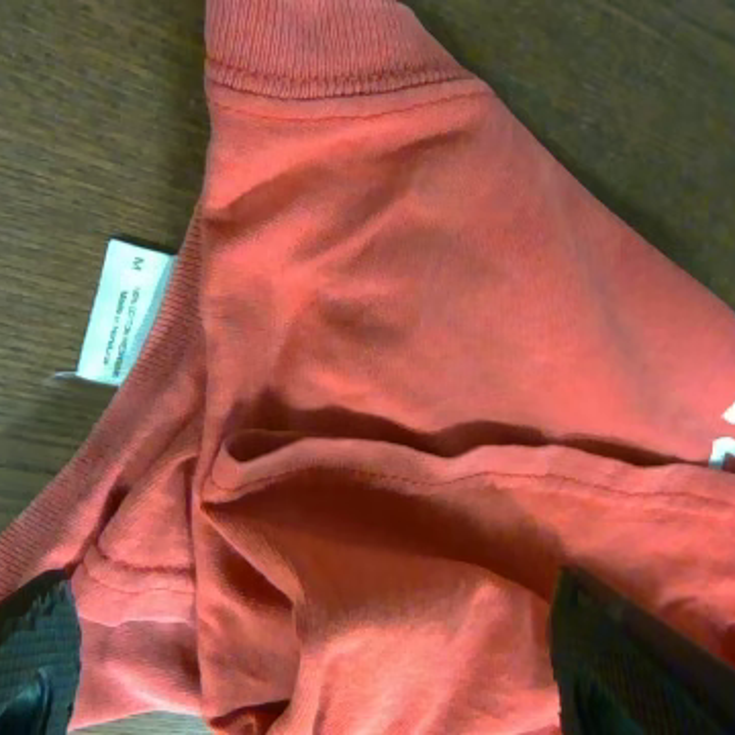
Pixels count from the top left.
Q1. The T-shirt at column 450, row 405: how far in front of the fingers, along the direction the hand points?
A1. 74 mm

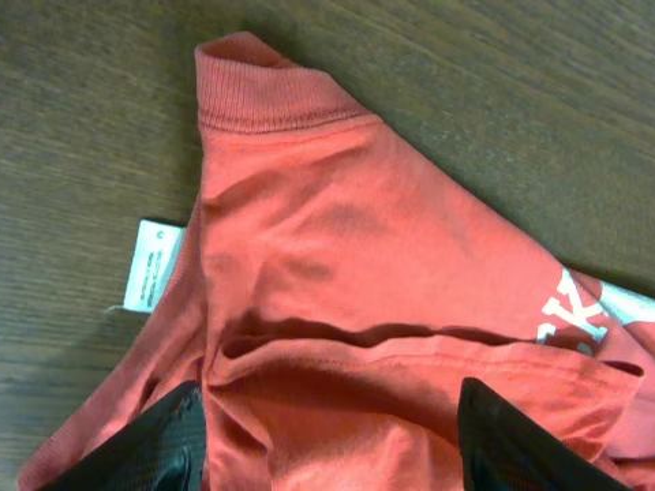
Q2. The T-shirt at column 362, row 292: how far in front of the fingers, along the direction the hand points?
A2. 75 mm

